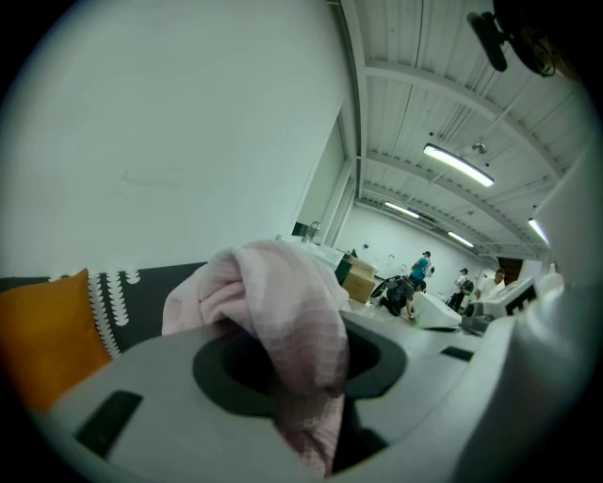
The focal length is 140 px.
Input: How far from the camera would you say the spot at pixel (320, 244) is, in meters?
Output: That's 1.809 meters.
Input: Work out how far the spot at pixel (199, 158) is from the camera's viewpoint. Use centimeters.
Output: 38.7 centimeters.
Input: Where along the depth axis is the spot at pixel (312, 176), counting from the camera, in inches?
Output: Looks like 47.8 inches.
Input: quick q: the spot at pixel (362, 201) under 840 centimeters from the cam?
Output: yes
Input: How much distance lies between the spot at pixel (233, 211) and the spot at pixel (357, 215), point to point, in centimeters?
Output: The distance is about 422.5 centimeters.
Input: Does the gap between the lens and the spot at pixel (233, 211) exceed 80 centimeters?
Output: no
